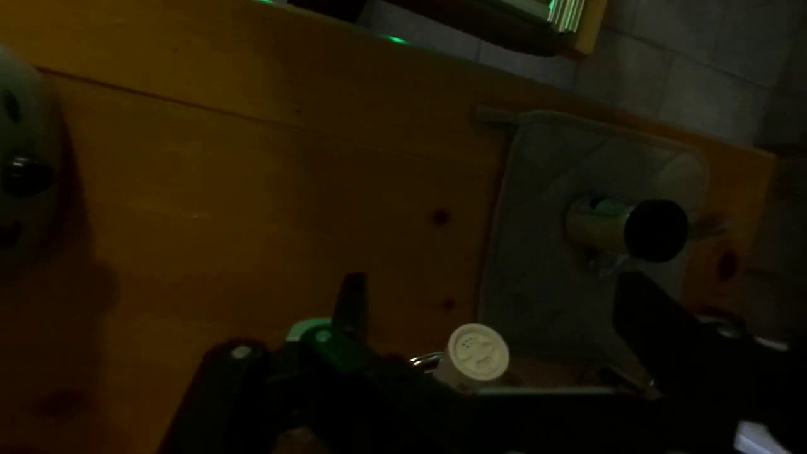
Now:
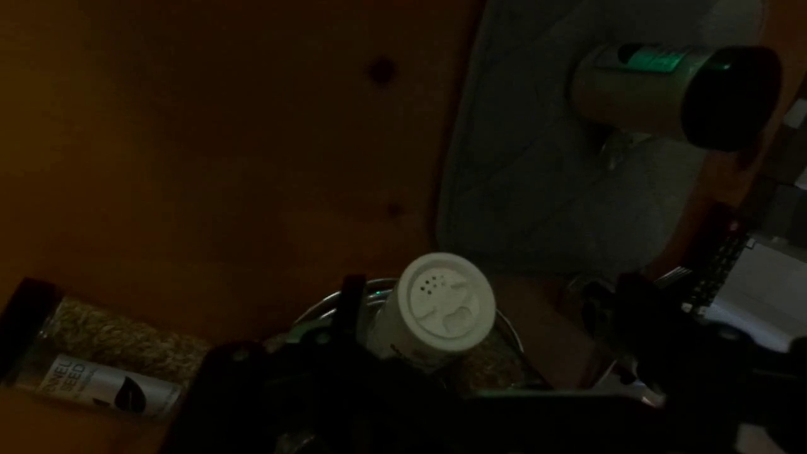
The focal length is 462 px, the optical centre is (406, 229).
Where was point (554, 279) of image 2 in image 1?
[574, 364]
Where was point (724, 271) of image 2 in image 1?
hidden
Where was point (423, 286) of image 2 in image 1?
[464, 343]
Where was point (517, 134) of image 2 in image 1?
[531, 254]
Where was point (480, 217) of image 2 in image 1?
[509, 312]
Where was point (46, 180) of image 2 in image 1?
[253, 281]
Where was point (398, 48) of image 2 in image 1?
[449, 204]
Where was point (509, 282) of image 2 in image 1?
[537, 364]
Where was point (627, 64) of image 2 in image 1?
[594, 209]
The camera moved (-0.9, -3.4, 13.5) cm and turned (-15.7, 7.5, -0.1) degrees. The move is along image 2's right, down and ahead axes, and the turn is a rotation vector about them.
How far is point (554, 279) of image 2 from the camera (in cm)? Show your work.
Match in image 1: (574, 364)
Lens distortion: small
With the camera's turn undone = (574, 364) rotated by (15.7, -7.5, 0.1) degrees = (503, 231)
Disparity in x = 503 - 554 = -51 px
Pixels from centre = 503 - 406 = 97 px
Depth = (focal length * move right - pixels from centre * move ahead) / disparity = (462 * (-0.9) - 97 * 13.5) / (-51) = (-415.8 - 1309.5) / (-51) = -1725.3 / (-51) = 33.8 cm
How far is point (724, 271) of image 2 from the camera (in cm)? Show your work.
Match in image 1: hidden, so can't triangulate
Estimated depth ≈ 37.2 cm
